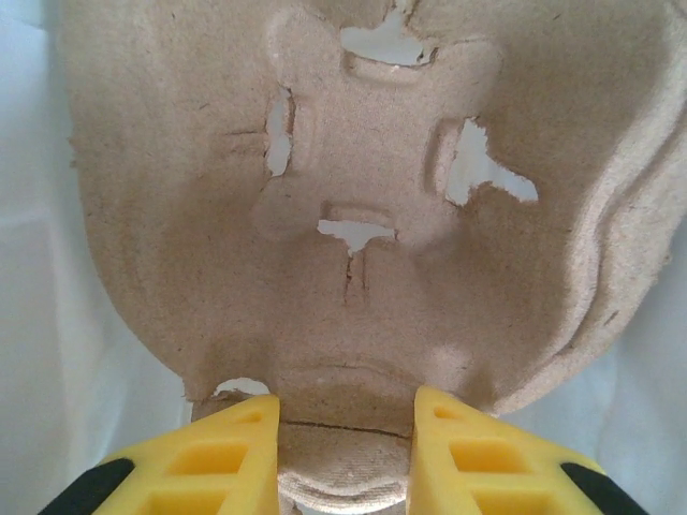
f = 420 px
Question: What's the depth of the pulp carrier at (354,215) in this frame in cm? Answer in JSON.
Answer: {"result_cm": 11.2}

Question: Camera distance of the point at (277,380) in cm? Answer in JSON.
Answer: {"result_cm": 8.8}

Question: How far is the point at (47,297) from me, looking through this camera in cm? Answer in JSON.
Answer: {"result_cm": 28.6}

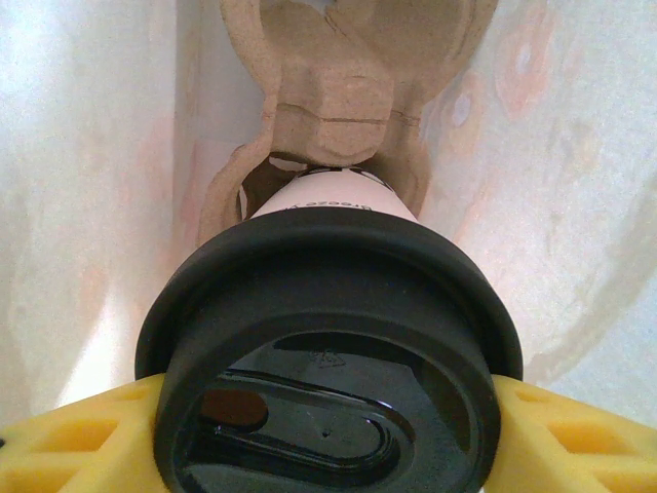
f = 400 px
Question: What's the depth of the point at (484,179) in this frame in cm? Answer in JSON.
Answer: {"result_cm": 20.9}

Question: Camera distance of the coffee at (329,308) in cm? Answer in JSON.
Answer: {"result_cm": 6.6}

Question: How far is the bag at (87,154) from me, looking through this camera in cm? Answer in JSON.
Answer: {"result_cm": 20.4}

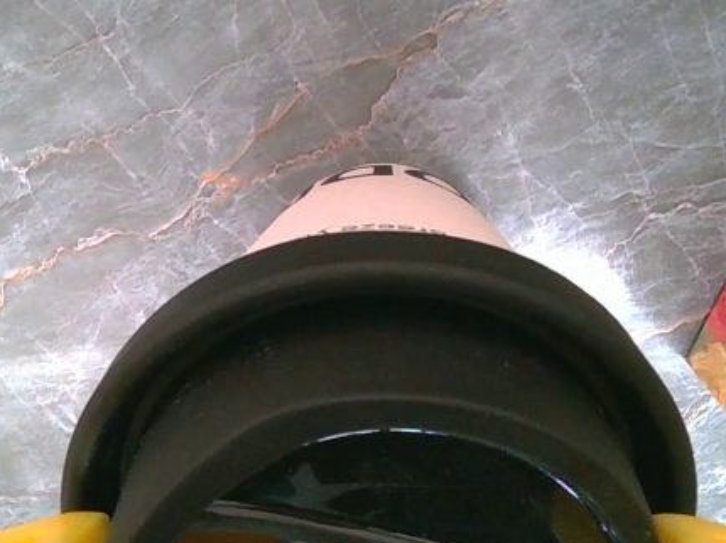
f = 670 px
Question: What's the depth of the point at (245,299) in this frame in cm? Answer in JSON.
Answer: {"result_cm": 8.2}

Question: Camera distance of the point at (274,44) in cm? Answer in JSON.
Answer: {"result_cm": 17.5}

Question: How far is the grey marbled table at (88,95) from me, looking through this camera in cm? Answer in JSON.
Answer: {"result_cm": 18.1}

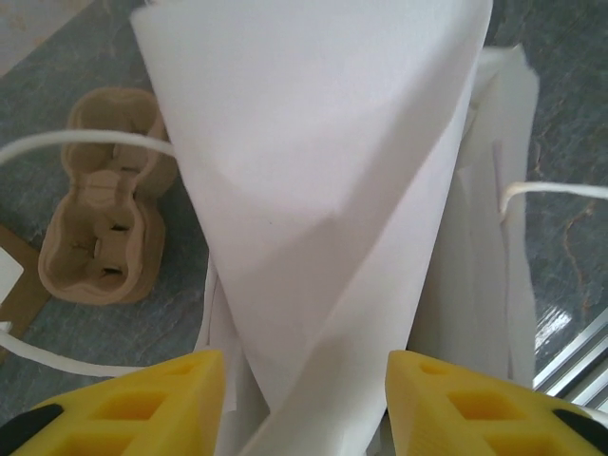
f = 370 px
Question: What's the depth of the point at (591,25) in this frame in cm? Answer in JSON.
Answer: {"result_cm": 42.4}

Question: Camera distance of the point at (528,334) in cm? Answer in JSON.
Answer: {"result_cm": 13.7}

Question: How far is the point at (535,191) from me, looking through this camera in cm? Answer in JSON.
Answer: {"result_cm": 39.6}

